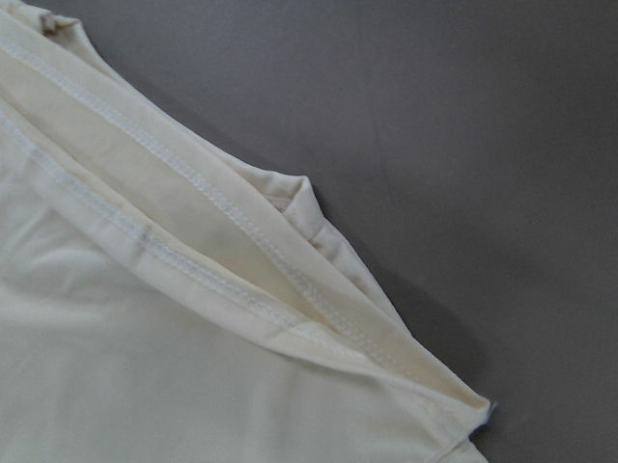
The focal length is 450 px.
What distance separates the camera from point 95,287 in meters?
0.226

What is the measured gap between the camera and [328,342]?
0.661ft

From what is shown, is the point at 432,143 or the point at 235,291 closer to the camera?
the point at 432,143

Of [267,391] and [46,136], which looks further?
[46,136]

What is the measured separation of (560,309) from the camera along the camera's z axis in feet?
0.593

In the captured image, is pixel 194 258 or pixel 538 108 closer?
pixel 538 108

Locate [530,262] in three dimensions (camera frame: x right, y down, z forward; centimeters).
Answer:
(9.0, 1.3, 18.3)

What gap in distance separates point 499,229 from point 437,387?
72 mm

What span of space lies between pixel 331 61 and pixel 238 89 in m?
0.045

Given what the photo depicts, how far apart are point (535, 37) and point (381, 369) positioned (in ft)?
0.501

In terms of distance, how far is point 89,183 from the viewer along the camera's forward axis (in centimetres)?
22.5

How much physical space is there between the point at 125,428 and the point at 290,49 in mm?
202

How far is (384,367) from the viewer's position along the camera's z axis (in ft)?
0.642

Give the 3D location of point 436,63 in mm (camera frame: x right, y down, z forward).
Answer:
(54, -71, 189)

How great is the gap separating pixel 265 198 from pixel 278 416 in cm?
10.2

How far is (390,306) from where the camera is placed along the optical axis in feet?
0.640

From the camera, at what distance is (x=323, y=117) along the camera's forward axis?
0.200 meters

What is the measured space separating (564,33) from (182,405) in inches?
9.27

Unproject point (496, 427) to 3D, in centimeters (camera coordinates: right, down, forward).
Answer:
(7.8, 8.3, 18.8)

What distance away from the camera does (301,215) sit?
20.3cm

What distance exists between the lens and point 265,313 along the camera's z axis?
0.208 metres
